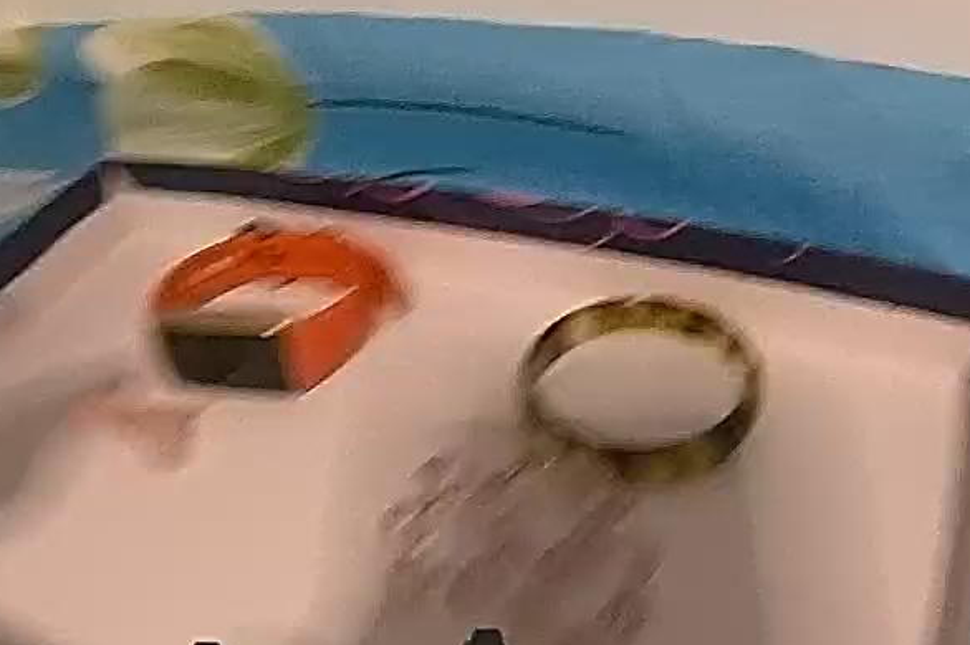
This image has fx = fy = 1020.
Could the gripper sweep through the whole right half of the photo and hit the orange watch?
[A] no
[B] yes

A

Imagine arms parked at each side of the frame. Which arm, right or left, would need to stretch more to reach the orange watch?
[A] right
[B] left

A

